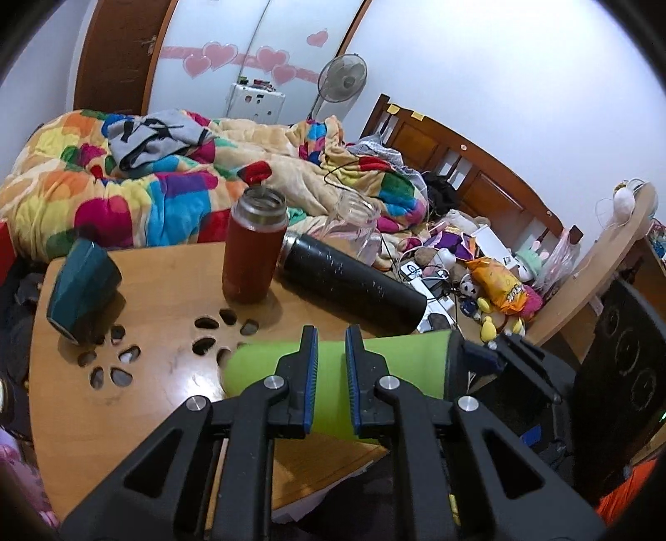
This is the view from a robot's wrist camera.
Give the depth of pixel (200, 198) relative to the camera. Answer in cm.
47.5 centimetres.

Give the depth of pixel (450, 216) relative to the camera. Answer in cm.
106.0 centimetres.

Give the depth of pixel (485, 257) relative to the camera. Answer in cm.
80.3 centimetres.

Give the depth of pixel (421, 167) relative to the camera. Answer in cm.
137.2 centimetres.

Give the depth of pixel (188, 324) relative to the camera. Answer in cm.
23.9 centimetres.

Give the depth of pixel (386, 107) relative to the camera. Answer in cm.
147.5 centimetres.

